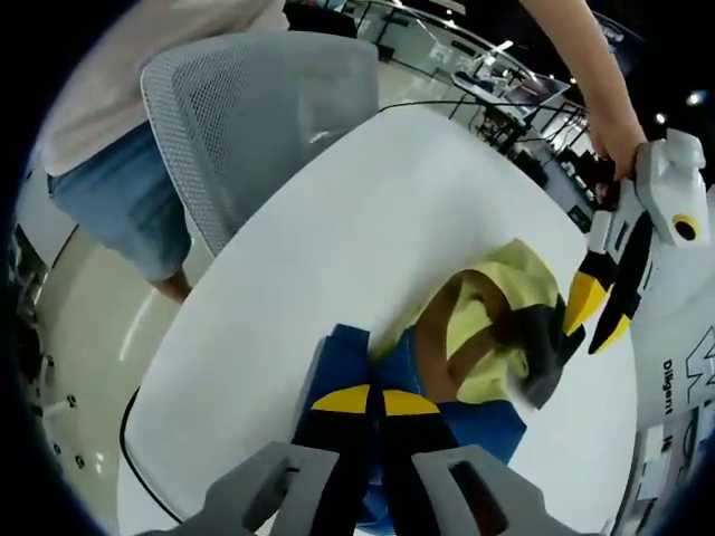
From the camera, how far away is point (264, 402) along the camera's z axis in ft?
0.400

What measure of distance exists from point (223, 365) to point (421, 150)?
0.400 metres

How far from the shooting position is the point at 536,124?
3540 mm

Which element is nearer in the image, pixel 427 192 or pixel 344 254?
pixel 344 254

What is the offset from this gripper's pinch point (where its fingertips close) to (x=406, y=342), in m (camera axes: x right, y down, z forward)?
(0.009, -0.019, 0.005)

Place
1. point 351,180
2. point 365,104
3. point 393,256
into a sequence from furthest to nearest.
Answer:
point 365,104 → point 351,180 → point 393,256

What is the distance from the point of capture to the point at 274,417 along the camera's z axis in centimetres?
12.0

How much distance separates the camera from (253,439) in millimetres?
107

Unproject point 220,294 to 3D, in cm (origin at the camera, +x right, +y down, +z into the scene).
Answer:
(-10.6, 1.1, 14.4)

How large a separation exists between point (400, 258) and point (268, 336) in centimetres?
13.1

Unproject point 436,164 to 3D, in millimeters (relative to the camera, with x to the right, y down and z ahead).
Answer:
(107, -185, 341)

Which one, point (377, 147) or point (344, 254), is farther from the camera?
point (377, 147)

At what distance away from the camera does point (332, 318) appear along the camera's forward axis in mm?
165

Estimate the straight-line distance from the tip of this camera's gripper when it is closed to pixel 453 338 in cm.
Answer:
5.3

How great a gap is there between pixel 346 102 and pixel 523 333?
0.404 m

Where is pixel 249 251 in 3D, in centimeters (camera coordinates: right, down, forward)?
(-9.4, -2.1, 16.7)

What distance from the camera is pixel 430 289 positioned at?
20.8 cm

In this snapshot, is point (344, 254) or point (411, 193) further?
point (411, 193)

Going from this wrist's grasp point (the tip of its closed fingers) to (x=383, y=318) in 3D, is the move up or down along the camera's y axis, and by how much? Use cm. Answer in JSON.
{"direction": "up", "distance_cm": 2.5}

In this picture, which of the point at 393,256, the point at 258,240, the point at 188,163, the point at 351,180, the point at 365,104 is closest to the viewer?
the point at 188,163

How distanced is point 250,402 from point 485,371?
6.47 inches

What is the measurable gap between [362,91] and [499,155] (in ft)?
1.503

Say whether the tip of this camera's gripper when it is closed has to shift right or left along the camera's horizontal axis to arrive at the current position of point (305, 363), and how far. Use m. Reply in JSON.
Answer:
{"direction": "left", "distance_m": 0.053}

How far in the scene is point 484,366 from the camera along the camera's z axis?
155 millimetres

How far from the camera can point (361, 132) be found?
1.043ft

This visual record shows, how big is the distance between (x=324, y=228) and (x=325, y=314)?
0.079 metres

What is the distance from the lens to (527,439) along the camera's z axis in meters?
0.163
